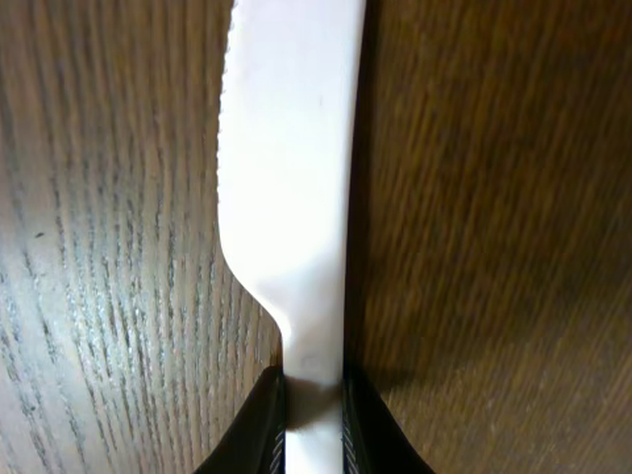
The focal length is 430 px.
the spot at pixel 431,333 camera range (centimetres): 8.8
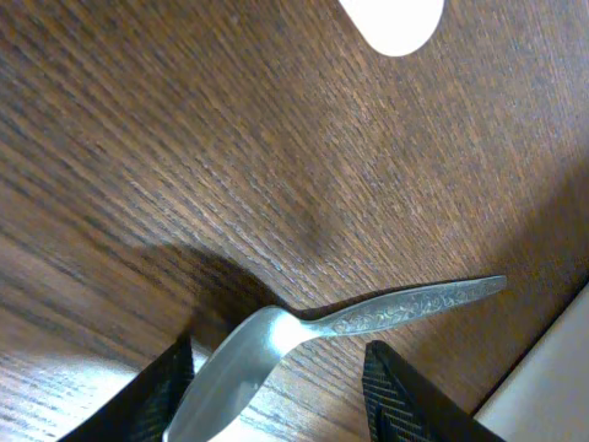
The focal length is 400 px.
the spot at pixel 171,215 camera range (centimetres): 8.4
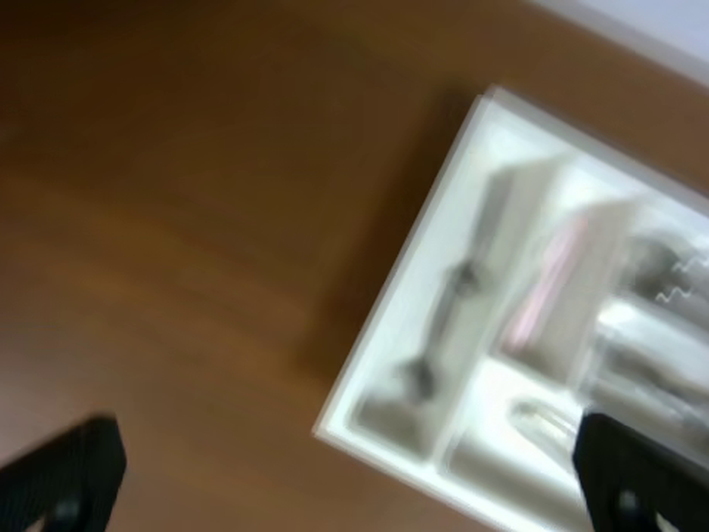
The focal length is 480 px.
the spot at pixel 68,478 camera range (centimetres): 7.7
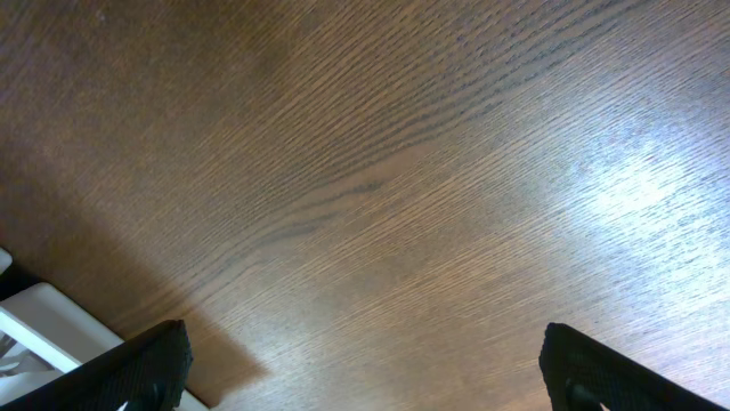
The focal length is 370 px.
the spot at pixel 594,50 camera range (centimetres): 17.4
